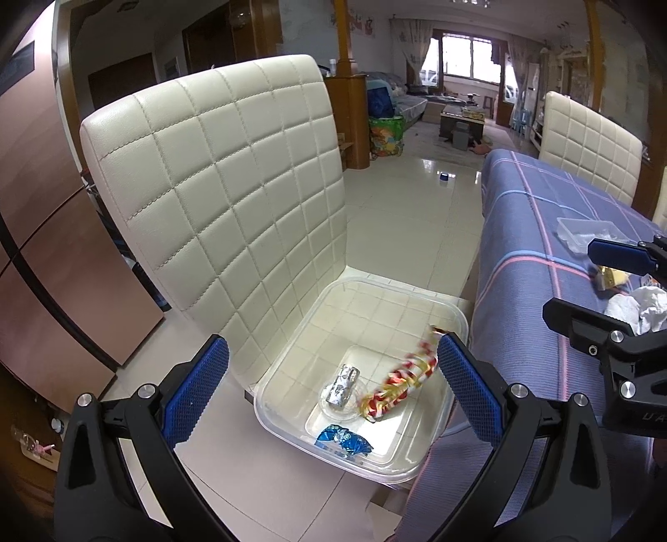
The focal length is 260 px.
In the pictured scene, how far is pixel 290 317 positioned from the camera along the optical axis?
491 millimetres

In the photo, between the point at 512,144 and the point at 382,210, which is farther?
the point at 512,144

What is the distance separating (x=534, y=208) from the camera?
0.272m

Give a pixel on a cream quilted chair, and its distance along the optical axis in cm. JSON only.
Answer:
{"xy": [233, 200], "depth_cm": 29.9}

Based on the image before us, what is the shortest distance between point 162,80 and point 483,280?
423.7 cm

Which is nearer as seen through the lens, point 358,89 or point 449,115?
point 358,89

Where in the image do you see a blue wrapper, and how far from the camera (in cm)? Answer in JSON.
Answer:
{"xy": [344, 442], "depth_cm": 33.3}

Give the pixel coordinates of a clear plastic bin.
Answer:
(454, 321)

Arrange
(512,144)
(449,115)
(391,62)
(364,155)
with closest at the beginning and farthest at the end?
(364,155), (449,115), (512,144), (391,62)

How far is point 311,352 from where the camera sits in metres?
0.497

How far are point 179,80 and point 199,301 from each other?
0.272 metres

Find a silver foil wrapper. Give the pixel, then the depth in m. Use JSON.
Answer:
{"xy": [342, 383], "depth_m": 0.408}

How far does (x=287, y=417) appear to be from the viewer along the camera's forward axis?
0.400m

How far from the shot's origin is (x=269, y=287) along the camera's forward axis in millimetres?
405

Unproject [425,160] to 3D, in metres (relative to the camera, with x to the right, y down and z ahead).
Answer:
(0.947, -1.102, 2.346)

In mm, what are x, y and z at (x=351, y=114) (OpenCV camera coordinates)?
(159, -1284, 1873)

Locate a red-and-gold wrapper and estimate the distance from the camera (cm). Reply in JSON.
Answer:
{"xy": [400, 381], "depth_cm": 39.2}

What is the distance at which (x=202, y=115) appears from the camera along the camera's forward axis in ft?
0.751

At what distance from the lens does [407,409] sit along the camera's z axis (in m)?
0.377

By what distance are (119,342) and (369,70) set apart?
487.9 cm

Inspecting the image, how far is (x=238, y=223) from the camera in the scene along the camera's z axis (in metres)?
0.315

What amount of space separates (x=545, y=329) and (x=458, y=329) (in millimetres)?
185
